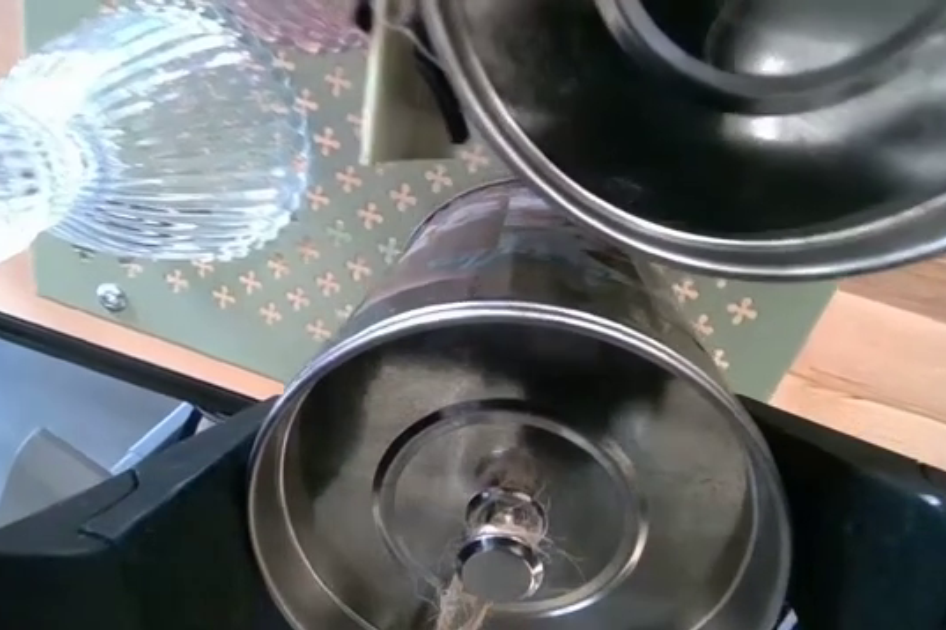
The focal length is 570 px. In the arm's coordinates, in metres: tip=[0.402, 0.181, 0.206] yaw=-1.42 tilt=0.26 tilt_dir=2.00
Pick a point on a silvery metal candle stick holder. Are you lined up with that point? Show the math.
Silvery metal candle stick holder: pixel (517, 467)
Spot straight below the gripper: (519, 414)
Offset right in the image: about 0.003 m
Offset up in the image: about 0.010 m (measured parallel to the ground, though from here the point appears below the landing spot)
Image right, in the arm's axes = (cos(yaw), sin(yaw)) = (cos(-1.42), sin(-1.42)) = (0.150, -0.989)
Image up, in the arm's axes = (-sin(yaw), cos(yaw)) = (0.989, 0.150)
Move = offset right * image right + offset up * image up = 0.003 * (0.150, -0.989) + 0.010 * (0.989, 0.150) = (0.010, -0.001) m
Goal = tip + move = (0.402, 0.181) + (0.010, -0.001) = (0.412, 0.180) m
Length of the move = sqrt(0.010^2 + (-0.001)^2) = 0.010 m
Lined up (within 0.02 m)? 0.010 < 0.02, so yes
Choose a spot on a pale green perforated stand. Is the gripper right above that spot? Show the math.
Pale green perforated stand: pixel (295, 273)
Spot straight below the gripper: (519, 414)
Offset right in the image: about -0.078 m
Offset up in the image: about 0.002 m
Image right, in the arm's axes = (cos(yaw), sin(yaw)) = (cos(-1.42), sin(-1.42)) = (0.150, -0.989)
Image up, in the arm's axes = (-sin(yaw), cos(yaw)) = (0.989, 0.150)
Move = offset right * image right + offset up * image up = -0.078 * (0.150, -0.989) + 0.002 * (0.989, 0.150) = (-0.010, 0.077) m
Goal = tip + move = (0.402, 0.181) + (-0.010, 0.077) = (0.392, 0.258) m
Length of the move = sqrt((-0.010)^2 + 0.077^2) = 0.078 m
Lined up (within 0.02 m)? 0.078 >= 0.02, so no
